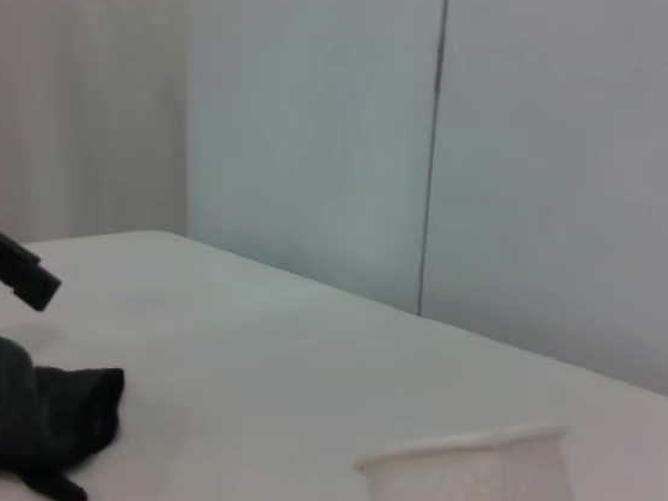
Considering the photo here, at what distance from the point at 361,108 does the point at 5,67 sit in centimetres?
119.5

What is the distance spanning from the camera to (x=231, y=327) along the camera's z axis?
55.4 cm

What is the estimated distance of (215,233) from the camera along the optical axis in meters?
0.861

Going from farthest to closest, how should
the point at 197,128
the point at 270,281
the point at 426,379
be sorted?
the point at 197,128
the point at 270,281
the point at 426,379

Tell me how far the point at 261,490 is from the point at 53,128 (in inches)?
50.91

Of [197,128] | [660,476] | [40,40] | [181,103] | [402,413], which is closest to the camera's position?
[660,476]

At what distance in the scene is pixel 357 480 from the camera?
1.143ft

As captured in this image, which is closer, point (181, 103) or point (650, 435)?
point (650, 435)

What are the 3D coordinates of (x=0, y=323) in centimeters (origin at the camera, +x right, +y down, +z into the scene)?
(-24.7, 5.4, 53.8)

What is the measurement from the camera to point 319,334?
545mm

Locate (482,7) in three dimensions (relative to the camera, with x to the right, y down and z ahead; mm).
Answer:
(114, -186, 566)

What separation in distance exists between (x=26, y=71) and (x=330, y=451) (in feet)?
4.511

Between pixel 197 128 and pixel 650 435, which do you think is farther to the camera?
pixel 197 128

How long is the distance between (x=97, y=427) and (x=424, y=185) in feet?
1.169

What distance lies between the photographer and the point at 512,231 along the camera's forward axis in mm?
572

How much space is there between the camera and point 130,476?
34.1cm

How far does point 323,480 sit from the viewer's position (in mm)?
346

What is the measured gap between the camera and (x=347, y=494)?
33.5 cm

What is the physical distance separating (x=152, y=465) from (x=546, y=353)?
0.331 m

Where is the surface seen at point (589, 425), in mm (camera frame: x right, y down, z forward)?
(147, 100, 419)

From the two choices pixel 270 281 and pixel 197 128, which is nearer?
pixel 270 281

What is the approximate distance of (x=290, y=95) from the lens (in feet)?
2.406

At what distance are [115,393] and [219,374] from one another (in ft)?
0.228
